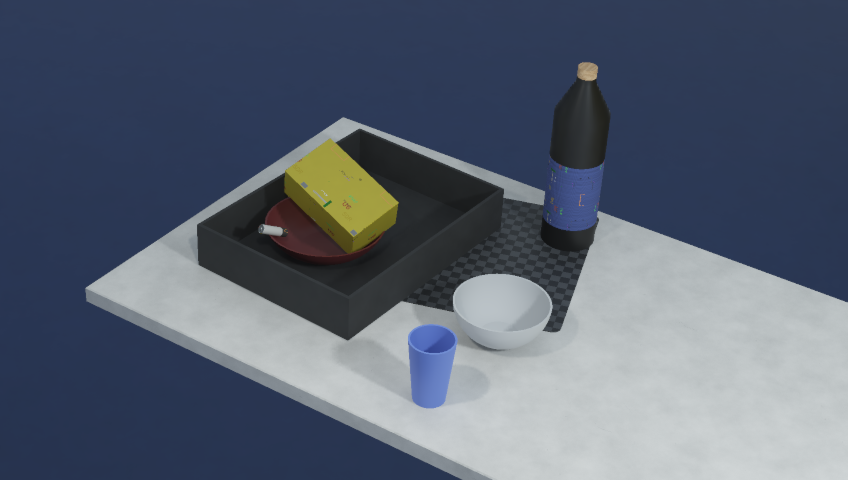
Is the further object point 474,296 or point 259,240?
point 259,240

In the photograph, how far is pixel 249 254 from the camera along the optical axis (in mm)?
2244

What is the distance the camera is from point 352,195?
2307 mm

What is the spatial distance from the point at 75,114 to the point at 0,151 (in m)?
0.296

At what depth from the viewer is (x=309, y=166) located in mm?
2327

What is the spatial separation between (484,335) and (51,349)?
1.798m

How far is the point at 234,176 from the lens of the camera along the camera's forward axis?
4340 mm

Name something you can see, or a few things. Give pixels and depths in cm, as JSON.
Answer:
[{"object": "bowl", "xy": [501, 310], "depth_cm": 225.1}, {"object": "bottle", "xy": [576, 164], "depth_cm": 232.5}]

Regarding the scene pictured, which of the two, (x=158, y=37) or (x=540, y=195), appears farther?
(x=158, y=37)

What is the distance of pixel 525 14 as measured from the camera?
5.361 meters

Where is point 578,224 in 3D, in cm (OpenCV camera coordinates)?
(24.7, -2.5, 238.7)

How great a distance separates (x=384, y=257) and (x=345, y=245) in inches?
3.32

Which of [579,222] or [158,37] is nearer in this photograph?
[579,222]

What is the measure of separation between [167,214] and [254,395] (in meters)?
0.829

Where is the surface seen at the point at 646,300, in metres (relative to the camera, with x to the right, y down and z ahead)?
(0.345, 0.094, 2.315)

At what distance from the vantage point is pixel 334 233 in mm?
2317

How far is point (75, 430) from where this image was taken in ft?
11.128

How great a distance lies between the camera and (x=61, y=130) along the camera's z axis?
14.801 feet
